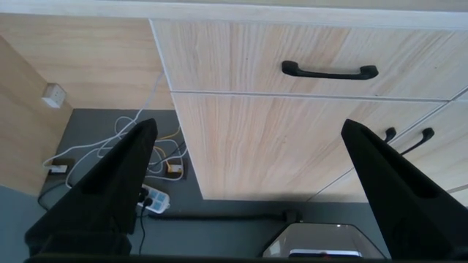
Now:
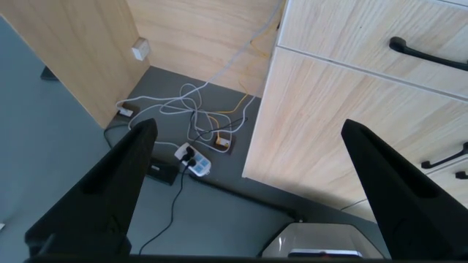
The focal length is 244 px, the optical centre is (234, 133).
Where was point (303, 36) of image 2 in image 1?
[193, 77]
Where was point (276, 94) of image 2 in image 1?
[195, 131]
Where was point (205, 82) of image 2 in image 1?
[139, 111]
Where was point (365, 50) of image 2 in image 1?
[263, 78]
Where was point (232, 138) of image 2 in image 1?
[183, 162]
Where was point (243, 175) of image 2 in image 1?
[204, 198]
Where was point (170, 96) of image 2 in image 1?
[105, 138]
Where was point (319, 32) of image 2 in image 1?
[208, 71]
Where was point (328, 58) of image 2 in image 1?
[229, 91]
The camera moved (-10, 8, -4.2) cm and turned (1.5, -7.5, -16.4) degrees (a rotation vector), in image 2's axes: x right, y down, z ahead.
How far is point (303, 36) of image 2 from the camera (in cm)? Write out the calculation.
In image 1: (193, 77)
Lens distortion: small
Corrected for the turn = (193, 77) rotated by (-1.5, 7.5, 16.4) degrees = (241, 79)
Disparity in x = 241 - 303 = -62 px
Pixels from centre = 241 - 234 = 7 px
Depth = (focal length * move right - pixels from centre * move ahead) / disparity = (244 * (-10) - 7 * (-4.2)) / (-62) = (-2440 - (-29.4)) / (-62) = -2410.6 / (-62) = 38.9 cm
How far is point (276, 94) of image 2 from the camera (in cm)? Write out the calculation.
In image 1: (195, 131)
Lens distortion: small
Corrected for the turn = (195, 131) rotated by (-1.5, 7.5, 16.4) degrees = (228, 131)
Disparity in x = 228 - 276 = -48 px
Pixels from centre = 228 - 234 = -6 px
Depth = (focal length * move right - pixels from centre * move ahead) / disparity = (244 * (-10) - (-6) * (-4.2)) / (-48) = (-2440 - 25.2) / (-48) = -2465.2 / (-48) = 51.4 cm
